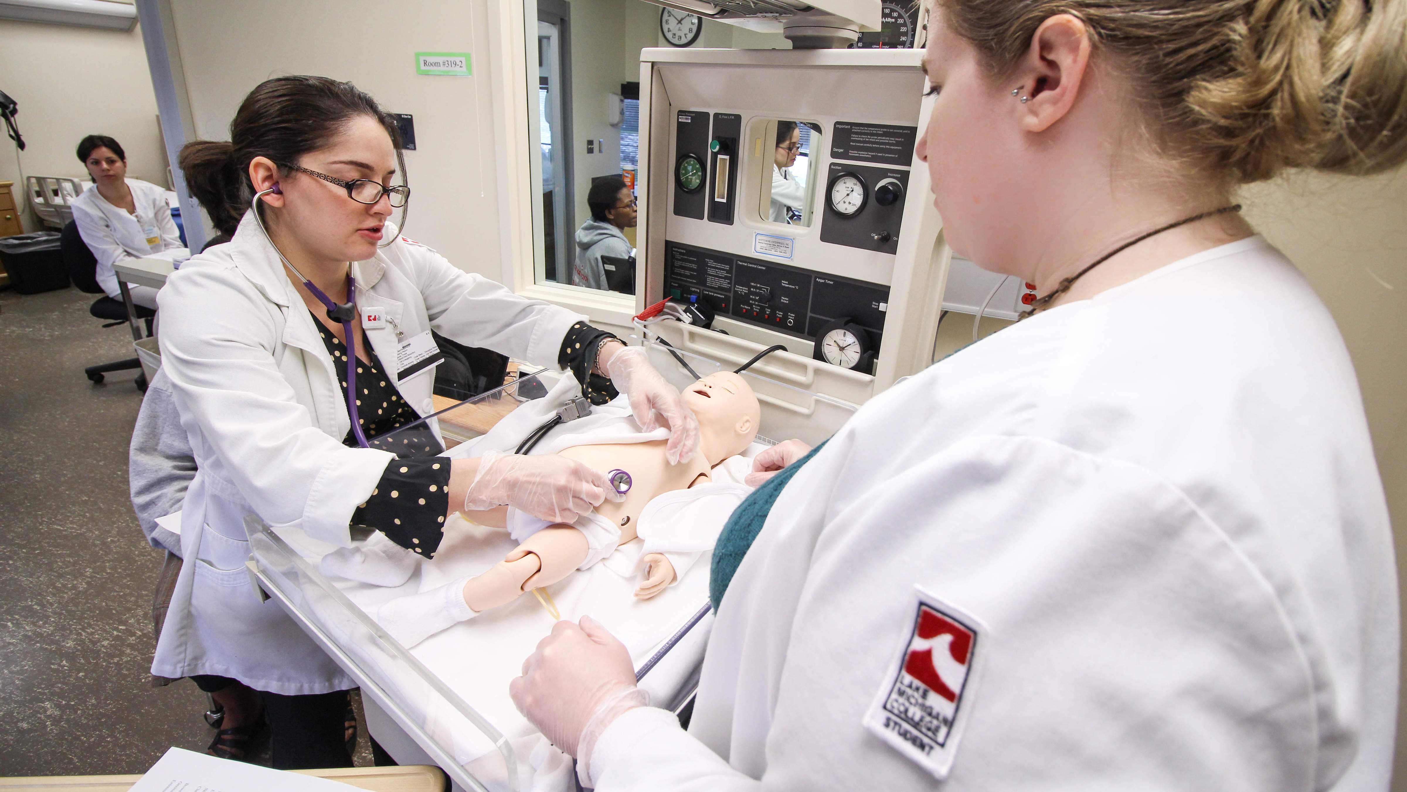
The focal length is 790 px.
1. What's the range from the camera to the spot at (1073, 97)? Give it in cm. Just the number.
45.7
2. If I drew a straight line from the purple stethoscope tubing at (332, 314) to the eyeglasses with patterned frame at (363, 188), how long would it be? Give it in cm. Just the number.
17.1
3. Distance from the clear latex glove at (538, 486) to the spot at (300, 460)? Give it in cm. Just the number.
24.4
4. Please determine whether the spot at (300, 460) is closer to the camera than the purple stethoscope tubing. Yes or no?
yes
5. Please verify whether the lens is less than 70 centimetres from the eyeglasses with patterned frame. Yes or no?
no
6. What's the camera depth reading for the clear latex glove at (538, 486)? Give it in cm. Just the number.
89.9
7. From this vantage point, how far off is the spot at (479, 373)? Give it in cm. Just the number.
137.5
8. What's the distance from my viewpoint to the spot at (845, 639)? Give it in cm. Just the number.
43.1
